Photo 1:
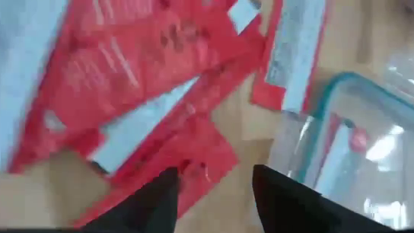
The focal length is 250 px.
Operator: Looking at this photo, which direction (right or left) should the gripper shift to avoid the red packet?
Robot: left
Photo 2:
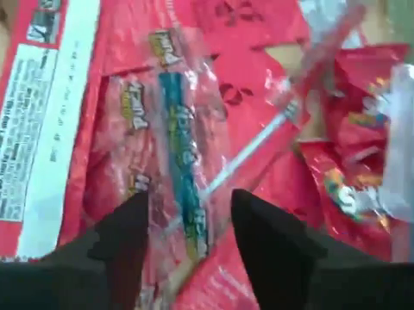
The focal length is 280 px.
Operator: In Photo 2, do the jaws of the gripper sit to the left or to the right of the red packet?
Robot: right
